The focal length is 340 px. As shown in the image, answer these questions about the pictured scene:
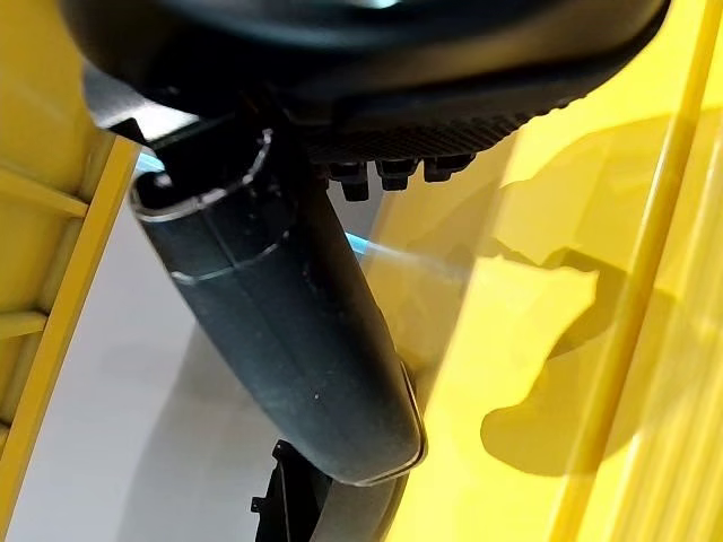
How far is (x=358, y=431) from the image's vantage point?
0.07m

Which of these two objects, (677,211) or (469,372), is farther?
(469,372)

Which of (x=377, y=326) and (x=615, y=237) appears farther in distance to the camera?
(x=615, y=237)

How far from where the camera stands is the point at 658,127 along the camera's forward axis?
10.1cm

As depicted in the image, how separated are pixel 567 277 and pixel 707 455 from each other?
55 millimetres

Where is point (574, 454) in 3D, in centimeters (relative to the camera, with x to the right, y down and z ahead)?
(5.9, 4.7, 9.4)

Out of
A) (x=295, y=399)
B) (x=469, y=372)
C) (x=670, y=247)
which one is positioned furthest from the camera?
(x=469, y=372)

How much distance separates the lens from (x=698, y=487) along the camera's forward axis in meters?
0.08

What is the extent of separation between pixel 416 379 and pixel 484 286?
0.170 feet

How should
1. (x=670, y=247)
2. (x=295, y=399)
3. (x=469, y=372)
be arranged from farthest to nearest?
1. (x=469, y=372)
2. (x=670, y=247)
3. (x=295, y=399)

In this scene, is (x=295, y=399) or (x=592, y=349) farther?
(x=592, y=349)

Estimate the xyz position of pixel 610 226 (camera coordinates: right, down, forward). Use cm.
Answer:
(7.6, -1.7, 10.5)

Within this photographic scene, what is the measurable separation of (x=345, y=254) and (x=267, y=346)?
0.02m

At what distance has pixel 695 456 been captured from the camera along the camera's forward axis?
0.266 feet

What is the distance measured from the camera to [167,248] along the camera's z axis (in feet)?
0.16

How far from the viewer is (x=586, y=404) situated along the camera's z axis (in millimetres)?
95

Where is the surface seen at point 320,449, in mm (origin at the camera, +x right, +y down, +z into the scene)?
(-9, 35, 72)

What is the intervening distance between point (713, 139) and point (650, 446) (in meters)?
0.08

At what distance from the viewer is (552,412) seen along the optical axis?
0.10 metres

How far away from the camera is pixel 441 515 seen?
12.1cm

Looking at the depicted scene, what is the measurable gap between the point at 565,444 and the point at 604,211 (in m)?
0.07

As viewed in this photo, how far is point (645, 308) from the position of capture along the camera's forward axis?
0.309ft
